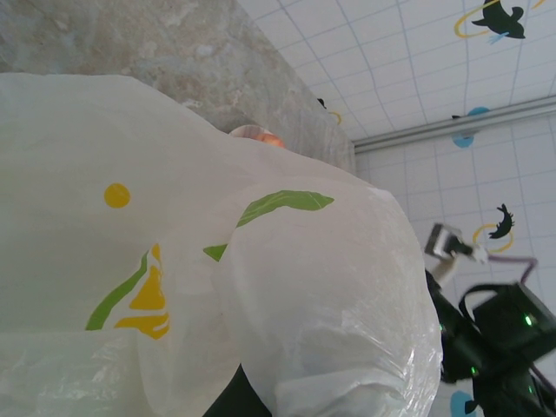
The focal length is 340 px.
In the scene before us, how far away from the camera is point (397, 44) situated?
59.7 centimetres

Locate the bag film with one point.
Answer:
(287, 287)

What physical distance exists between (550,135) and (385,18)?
1.712 feet

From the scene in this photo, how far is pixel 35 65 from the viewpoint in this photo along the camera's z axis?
8.79 inches

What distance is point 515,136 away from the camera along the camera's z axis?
799 mm

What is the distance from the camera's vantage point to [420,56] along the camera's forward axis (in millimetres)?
626

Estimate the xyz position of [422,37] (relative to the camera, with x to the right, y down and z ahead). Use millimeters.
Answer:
(252, -297, 582)

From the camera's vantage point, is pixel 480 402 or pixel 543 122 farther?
pixel 543 122

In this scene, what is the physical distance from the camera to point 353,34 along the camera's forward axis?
571 millimetres

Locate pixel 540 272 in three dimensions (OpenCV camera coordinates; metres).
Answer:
(0.573, 0.135, 0.731)

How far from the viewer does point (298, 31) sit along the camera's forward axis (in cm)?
56.1

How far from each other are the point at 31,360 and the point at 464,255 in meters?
0.41

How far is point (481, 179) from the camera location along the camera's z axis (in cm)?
81.8

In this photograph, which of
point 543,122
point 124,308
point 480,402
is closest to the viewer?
point 124,308

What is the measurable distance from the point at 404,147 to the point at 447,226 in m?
0.58

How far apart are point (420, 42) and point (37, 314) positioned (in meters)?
0.66

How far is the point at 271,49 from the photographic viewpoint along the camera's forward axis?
0.55m

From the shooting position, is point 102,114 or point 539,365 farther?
point 539,365
